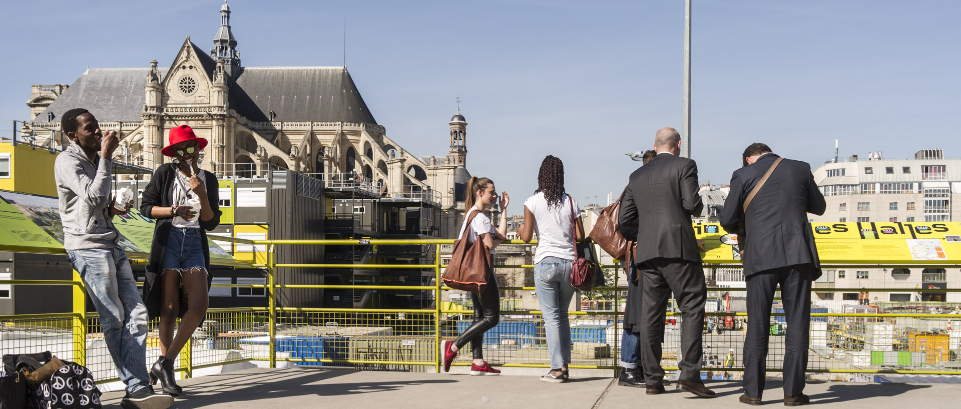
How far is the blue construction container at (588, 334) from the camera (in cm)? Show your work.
Edge pixels: (570, 333), (606, 333)
Actual span: about 31.6 cm
Span in the image = 606 - 570 = 36 px
Focal length: about 800 px
Depth = focal length * actual span / span in the image = 800 * 31.6 / 36 = 702.2 cm
